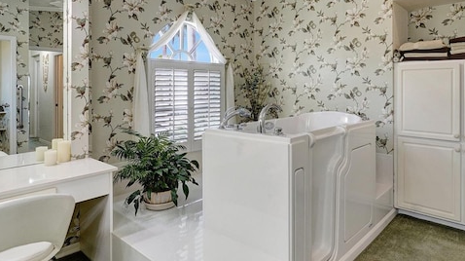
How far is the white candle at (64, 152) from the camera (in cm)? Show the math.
Edges: (63, 139), (63, 162)
Actual size ≈ 17.0 cm
Size in pixels = 162 - 139 = 23 px
Focal length ≈ 300 px
Depth = focal length · actual size / size in pixels = 300 · 17.0 / 23 = 221.7 cm
